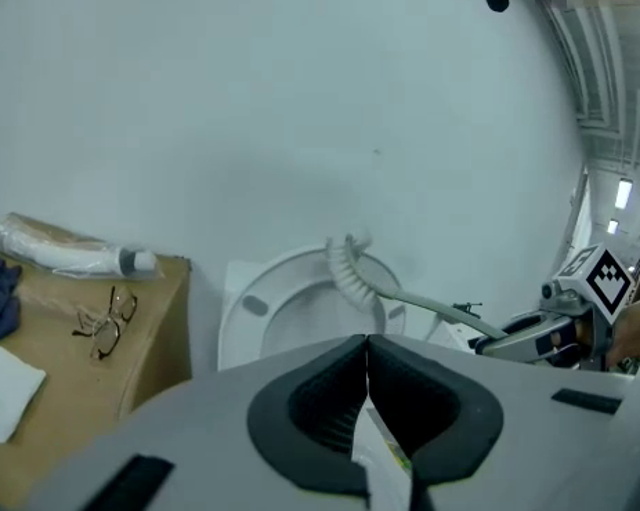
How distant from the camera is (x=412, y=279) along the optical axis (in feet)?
2.32

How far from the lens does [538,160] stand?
75.9 cm

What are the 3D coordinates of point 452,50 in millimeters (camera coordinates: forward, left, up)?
(413, -413, 697)

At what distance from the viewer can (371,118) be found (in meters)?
0.46

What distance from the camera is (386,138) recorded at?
48.9 centimetres

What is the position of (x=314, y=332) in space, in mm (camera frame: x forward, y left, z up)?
(367, 12, -136)

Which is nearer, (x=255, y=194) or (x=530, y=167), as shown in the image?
(x=255, y=194)

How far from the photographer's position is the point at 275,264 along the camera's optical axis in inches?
11.84

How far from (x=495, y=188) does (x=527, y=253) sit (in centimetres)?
82.6

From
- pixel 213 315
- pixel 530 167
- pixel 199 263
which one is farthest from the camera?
pixel 530 167

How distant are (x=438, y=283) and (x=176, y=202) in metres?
0.91

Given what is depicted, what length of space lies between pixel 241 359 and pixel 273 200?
1.087 feet

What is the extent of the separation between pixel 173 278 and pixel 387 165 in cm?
57.9

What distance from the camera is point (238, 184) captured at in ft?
1.45

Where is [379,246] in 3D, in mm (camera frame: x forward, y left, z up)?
(606, -177, 26)

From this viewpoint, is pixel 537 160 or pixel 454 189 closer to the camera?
pixel 454 189

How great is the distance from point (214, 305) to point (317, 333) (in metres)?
0.32

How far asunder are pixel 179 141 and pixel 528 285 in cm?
232.3

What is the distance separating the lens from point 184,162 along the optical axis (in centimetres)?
39.3

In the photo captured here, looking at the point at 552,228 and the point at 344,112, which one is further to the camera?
the point at 552,228

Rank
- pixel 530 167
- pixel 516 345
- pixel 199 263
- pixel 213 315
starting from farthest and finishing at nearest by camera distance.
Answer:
pixel 530 167 > pixel 213 315 > pixel 199 263 > pixel 516 345

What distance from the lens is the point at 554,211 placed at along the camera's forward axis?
1.07 meters

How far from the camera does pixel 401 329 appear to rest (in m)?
0.42
